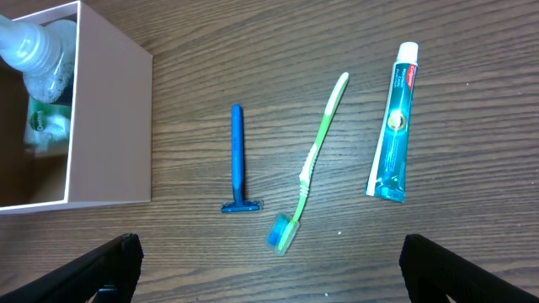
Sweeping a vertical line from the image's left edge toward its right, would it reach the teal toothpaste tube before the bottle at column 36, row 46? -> No
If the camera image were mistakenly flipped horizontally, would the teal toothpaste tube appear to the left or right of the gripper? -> Left
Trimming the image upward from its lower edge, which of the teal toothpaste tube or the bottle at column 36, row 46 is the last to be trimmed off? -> The bottle
